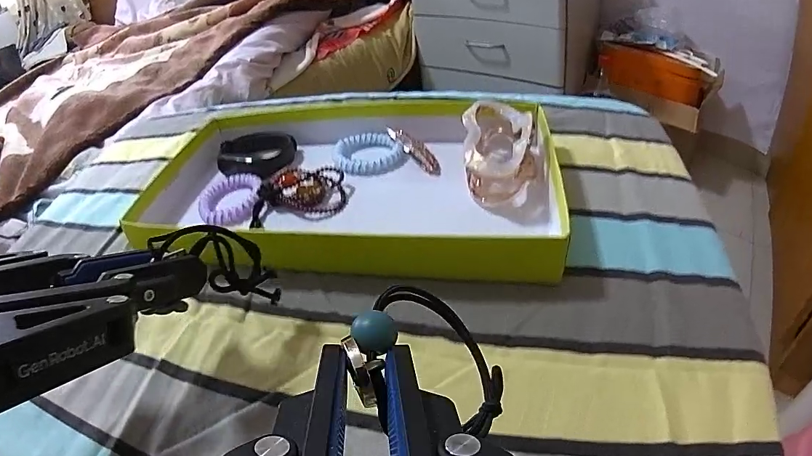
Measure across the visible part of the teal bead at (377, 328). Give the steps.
Physical size ≈ 1.2 cm
Endpoints: (356, 343), (393, 319)
Size in pixels = sqrt((393 - 356)^2 + (343 - 319)^2) = 44 px
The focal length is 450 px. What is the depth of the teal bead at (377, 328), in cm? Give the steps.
Depth = focal length * physical size / size in pixels = 450 * 1.2 / 44 = 12.3 cm
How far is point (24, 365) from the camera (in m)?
0.092
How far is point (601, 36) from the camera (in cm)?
102.9
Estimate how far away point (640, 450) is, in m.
0.146
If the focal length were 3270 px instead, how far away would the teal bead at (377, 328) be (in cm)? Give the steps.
Depth = focal length * physical size / size in pixels = 3270 * 1.2 / 44 = 89.2 cm
